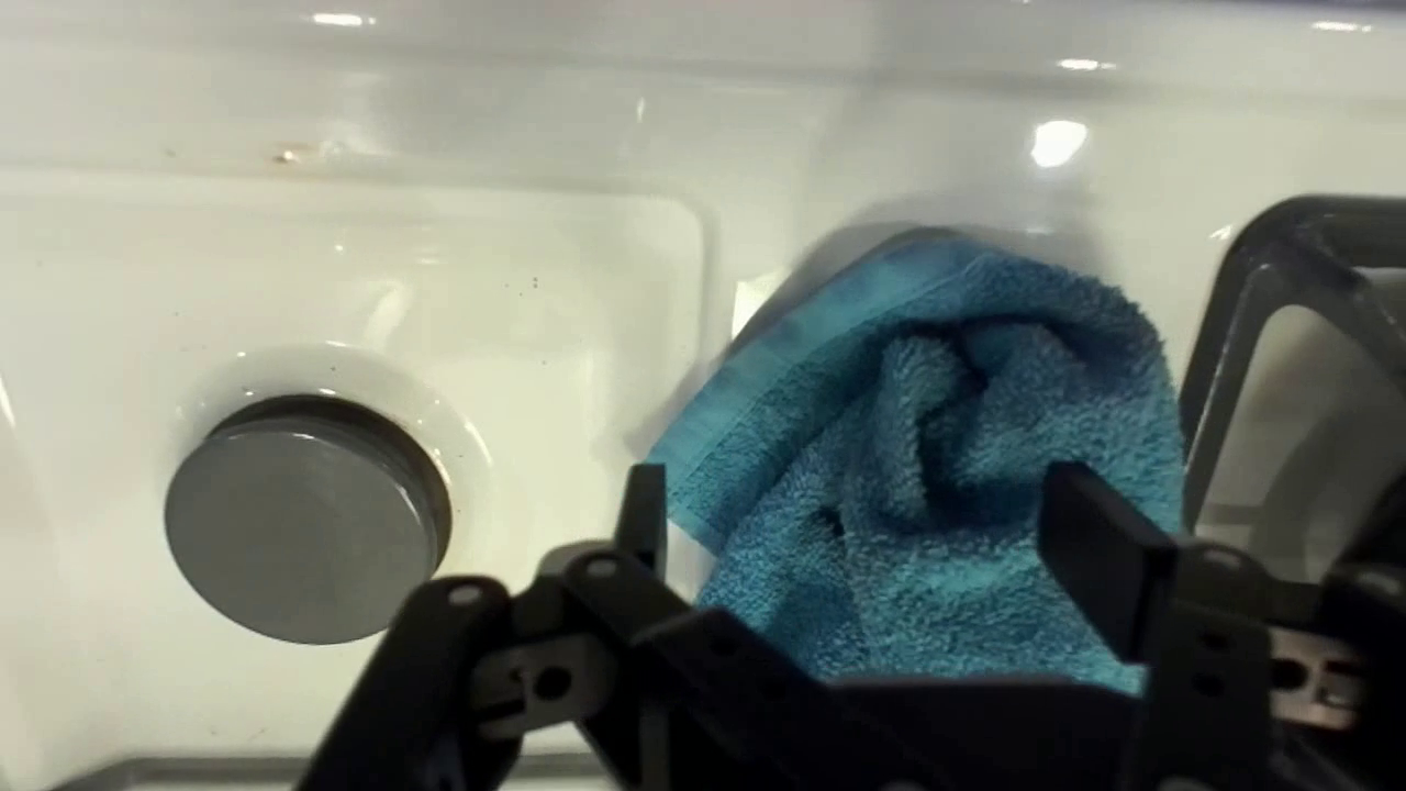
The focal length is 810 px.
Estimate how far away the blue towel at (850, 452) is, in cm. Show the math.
Real size ≈ 13.8 cm
Edges: (656, 445), (1181, 466)
Size in the image = √((1181 − 656)² + (466 − 445)²) = 525 px
Distance from the camera = focal length × real size / size in the image = 810 × 13.8 / 525 = 21.3 cm
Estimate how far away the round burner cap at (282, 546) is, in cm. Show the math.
Real size ≈ 8.3 cm
Edges: (223, 614), (390, 423)
Size in the image = √((390 − 223)² + (614 − 423)²) = 254 px
Distance from the camera = focal length × real size / size in the image = 810 × 8.3 / 254 = 26.5 cm
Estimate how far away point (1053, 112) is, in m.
0.21
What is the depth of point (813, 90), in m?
0.21
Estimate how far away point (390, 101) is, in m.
0.20
